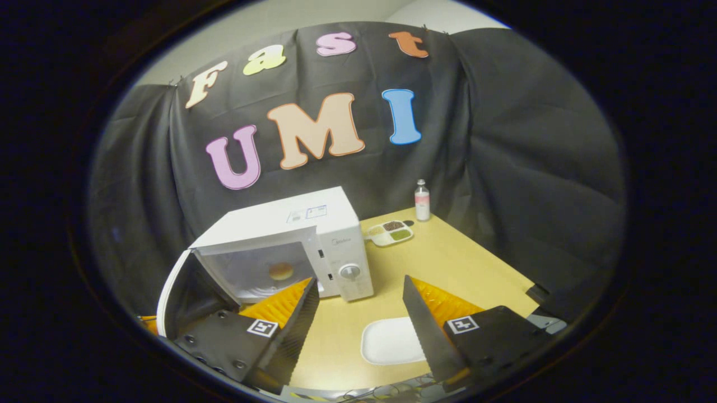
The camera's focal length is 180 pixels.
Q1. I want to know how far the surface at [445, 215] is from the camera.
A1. 87 centimeters

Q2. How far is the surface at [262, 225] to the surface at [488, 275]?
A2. 56 centimeters

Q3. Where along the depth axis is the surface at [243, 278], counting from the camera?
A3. 41 centimeters

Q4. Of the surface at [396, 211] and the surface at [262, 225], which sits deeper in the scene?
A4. the surface at [396, 211]

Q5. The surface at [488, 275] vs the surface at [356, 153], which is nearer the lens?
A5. the surface at [488, 275]

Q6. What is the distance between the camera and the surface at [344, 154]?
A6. 68 centimeters

